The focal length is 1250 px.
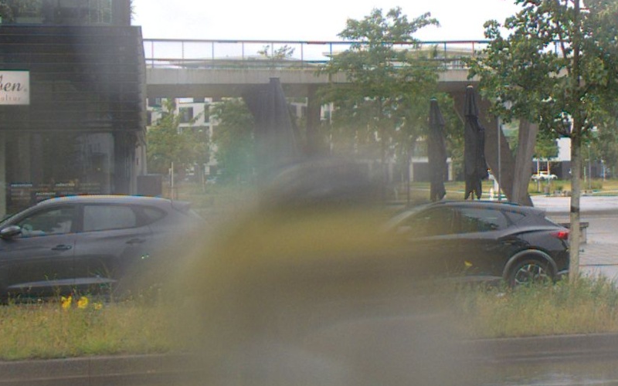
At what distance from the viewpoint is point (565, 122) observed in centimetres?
1589

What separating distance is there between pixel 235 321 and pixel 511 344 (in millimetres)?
2903

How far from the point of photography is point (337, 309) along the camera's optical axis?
48.4 ft

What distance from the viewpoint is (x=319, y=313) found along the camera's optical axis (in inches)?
533

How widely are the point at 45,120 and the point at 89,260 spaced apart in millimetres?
11746

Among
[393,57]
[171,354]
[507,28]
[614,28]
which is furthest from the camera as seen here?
[393,57]

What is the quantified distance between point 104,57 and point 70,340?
16.9 m

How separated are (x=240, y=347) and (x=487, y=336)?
256 cm

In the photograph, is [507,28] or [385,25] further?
[385,25]

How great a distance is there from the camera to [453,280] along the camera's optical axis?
15527 mm

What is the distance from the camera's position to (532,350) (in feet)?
40.9

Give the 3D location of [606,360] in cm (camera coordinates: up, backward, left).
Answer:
(-163, -1263, -305)

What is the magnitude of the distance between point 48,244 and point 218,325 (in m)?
4.74

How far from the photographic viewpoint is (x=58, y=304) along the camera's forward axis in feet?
49.3

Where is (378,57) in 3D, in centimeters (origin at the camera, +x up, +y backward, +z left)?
(481, -4646, -259)

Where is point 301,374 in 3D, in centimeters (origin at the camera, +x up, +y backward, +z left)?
(-165, -1202, 6)

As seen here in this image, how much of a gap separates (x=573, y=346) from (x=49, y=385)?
5.18 meters

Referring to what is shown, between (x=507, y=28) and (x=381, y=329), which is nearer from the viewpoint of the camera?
(x=381, y=329)

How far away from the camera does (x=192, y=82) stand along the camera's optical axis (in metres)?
52.7

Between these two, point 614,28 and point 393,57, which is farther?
point 393,57

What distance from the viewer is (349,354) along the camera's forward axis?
40.0 ft

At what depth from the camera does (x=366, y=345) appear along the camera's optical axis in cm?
1233

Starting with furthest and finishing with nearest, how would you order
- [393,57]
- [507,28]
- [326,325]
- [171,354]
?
[393,57], [507,28], [326,325], [171,354]
